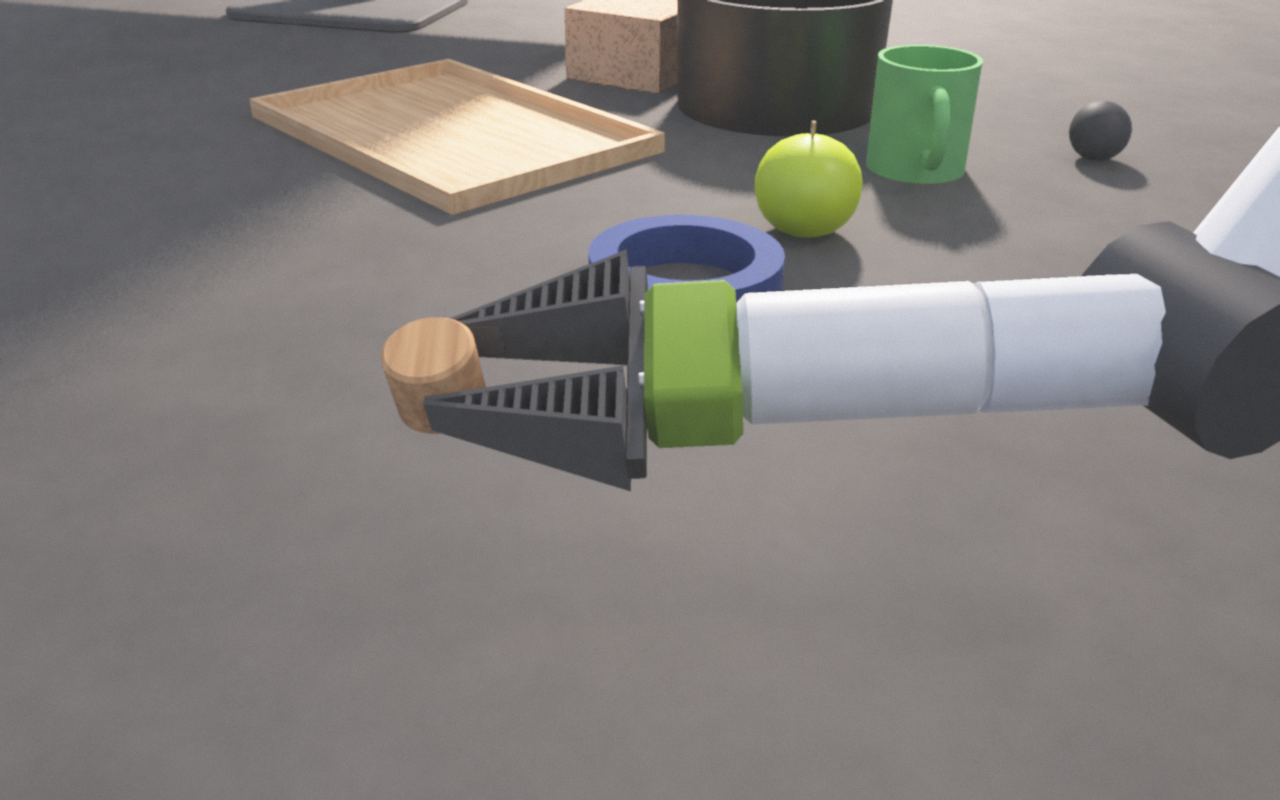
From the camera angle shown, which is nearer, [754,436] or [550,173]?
[754,436]

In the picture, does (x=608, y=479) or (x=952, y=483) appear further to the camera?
(x=952, y=483)

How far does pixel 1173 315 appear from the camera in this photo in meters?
0.348

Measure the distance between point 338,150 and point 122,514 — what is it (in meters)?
0.427

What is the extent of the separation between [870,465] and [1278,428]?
0.557 ft

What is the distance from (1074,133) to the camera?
2.706 ft

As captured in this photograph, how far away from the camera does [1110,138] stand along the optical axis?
0.811 meters

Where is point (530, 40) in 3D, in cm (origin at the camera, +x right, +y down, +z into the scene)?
(-10.8, -35.5, 113.1)

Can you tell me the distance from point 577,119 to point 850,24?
219 millimetres

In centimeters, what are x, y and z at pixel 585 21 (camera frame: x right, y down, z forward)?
(-4.7, -32.4, 97.8)

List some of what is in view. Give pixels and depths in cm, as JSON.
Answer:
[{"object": "mug", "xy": [923, 113], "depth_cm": 76.9}, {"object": "box", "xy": [622, 43], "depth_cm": 97.1}]

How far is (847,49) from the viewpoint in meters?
0.854

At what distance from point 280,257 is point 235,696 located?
14.19 inches

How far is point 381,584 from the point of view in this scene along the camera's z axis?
42.3 centimetres

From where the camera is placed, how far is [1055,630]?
405 millimetres

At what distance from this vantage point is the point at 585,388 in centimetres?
35.6

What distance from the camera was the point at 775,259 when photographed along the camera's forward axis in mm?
621

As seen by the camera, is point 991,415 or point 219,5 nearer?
point 991,415
